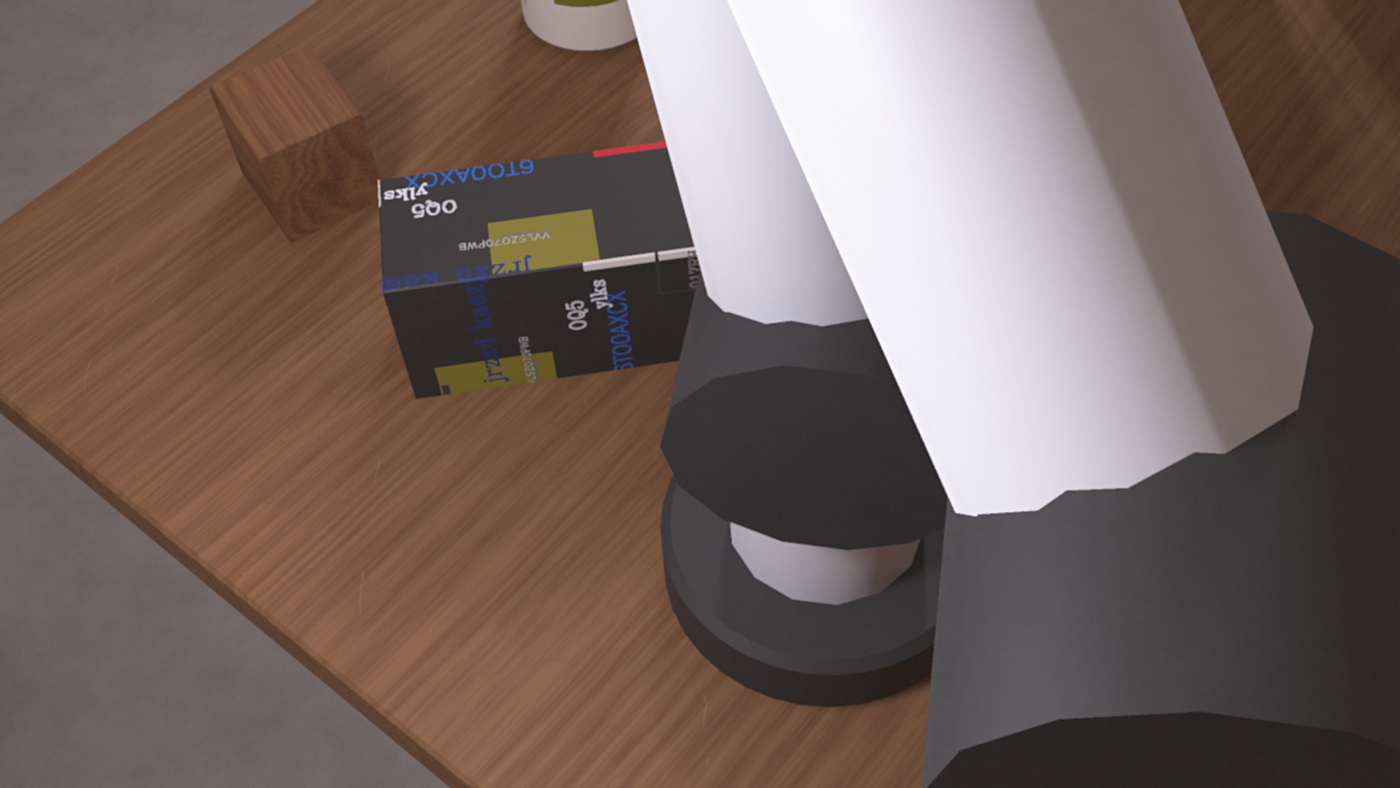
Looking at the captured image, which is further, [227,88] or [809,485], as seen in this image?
[227,88]

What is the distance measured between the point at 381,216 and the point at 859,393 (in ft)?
0.911

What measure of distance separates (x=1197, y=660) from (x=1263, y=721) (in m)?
0.013

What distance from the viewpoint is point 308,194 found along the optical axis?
691 mm

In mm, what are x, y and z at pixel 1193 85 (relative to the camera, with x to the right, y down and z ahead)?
(84, -52, 253)

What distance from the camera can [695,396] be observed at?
428mm

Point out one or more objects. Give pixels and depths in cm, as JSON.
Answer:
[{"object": "box", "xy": [537, 268], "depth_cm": 59.6}]

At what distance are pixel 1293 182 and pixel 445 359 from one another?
1.337ft

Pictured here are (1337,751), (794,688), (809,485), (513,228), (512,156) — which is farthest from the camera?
(512,156)

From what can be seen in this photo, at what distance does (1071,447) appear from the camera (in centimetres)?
25.2

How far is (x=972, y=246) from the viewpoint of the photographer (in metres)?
0.249

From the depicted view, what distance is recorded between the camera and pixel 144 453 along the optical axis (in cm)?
63.7

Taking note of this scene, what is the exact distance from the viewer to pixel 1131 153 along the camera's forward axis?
0.244m

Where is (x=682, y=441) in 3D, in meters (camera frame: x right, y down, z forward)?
(-0.005, 0.014, 0.448)

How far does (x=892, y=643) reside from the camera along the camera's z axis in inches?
21.05

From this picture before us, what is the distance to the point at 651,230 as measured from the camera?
606 mm

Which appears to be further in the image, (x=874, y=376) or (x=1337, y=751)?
(x=874, y=376)

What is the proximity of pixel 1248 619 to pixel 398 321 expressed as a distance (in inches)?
17.14
